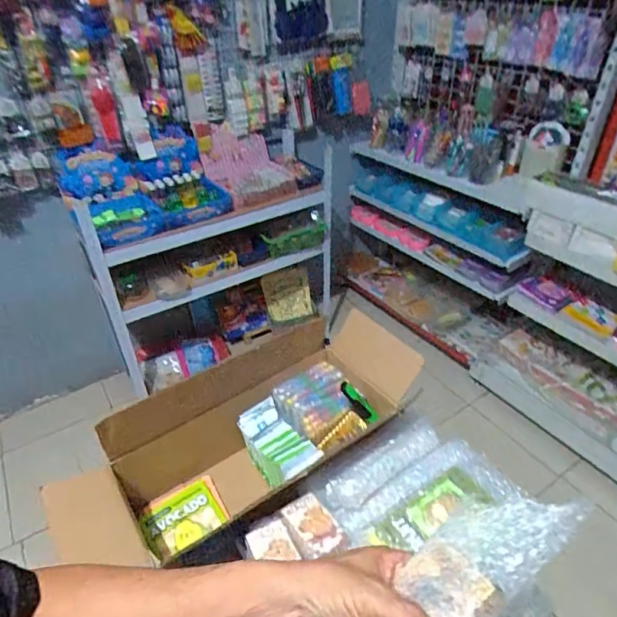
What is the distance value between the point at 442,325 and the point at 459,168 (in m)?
0.669

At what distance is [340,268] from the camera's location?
2.449m

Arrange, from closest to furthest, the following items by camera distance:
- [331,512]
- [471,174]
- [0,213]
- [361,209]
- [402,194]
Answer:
[331,512] → [0,213] → [471,174] → [402,194] → [361,209]

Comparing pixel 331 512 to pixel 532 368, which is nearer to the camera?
pixel 331 512

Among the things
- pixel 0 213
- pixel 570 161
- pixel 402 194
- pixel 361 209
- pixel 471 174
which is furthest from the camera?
pixel 361 209

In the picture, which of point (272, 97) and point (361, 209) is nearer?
point (272, 97)

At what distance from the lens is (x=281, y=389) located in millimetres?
796

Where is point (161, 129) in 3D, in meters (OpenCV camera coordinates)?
(-0.498, -0.606, 1.573)

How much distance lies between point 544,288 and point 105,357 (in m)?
1.655

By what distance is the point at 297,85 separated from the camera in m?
1.874

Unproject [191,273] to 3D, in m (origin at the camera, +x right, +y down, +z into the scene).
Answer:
(-0.413, -0.122, 1.640)

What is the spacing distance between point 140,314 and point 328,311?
99.2 cm

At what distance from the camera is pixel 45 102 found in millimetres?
1287

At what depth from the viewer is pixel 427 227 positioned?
2.028m

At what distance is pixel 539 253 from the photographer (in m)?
1.601

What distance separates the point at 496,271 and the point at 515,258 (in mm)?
97

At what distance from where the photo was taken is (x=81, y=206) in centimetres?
148.9

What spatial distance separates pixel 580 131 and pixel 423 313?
0.910m

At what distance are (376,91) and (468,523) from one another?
210.0cm

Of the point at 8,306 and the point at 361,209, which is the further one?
the point at 361,209

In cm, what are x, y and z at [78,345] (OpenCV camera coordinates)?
(-86.7, 14.1, 175.3)

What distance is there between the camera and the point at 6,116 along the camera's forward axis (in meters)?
1.239

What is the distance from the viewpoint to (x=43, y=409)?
1.812 m
